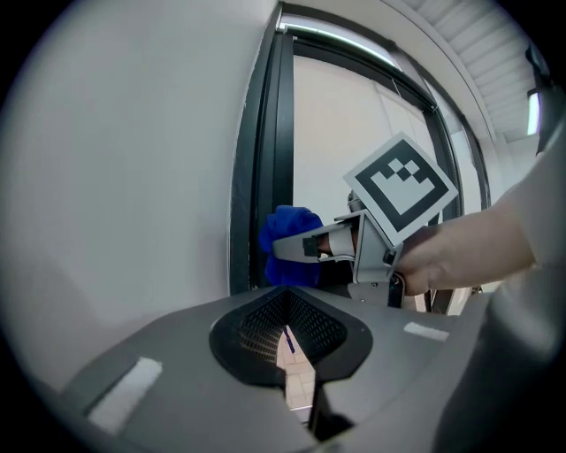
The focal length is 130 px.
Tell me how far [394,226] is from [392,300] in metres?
0.080

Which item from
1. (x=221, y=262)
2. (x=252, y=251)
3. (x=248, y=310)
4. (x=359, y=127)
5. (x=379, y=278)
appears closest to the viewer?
(x=248, y=310)

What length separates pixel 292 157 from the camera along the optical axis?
0.703ft

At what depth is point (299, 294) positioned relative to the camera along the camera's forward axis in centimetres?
9.2

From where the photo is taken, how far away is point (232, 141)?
7.26 inches

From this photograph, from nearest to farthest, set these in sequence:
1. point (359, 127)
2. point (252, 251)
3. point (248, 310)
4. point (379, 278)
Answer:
point (248, 310) < point (379, 278) < point (252, 251) < point (359, 127)

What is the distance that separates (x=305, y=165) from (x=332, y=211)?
133 millimetres

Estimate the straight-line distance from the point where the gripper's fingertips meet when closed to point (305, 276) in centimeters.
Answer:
5.4

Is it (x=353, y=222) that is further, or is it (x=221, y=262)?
(x=221, y=262)

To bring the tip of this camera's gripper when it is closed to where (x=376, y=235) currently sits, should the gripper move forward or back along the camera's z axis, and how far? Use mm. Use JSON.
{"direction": "back", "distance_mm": 22}

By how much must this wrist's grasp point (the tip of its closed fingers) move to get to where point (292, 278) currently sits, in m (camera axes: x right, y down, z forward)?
(0.001, 0.017, 0.055)

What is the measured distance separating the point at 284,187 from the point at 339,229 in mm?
125

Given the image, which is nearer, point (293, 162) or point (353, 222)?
point (353, 222)

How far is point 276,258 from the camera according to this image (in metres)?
0.178

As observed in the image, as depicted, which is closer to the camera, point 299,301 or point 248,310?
point 248,310

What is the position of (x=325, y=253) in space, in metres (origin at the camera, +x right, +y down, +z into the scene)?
(0.041, 0.030, 0.131)

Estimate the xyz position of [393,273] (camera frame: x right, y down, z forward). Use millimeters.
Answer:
(99, 46, 99)

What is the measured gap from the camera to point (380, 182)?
0.086m

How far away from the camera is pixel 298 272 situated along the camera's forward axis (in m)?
0.162

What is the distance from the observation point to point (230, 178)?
0.193m

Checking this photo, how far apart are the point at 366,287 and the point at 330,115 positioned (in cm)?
44.1

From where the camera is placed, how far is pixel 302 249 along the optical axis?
14.2 centimetres

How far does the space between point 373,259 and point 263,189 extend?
0.187 meters

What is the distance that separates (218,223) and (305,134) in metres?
0.308

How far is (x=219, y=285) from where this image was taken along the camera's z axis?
17.3 centimetres

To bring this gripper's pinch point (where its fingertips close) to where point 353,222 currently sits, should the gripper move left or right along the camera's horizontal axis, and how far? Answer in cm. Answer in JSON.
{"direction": "right", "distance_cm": 4.9}

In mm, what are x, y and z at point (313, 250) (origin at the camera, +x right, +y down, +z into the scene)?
(28, 28, 133)
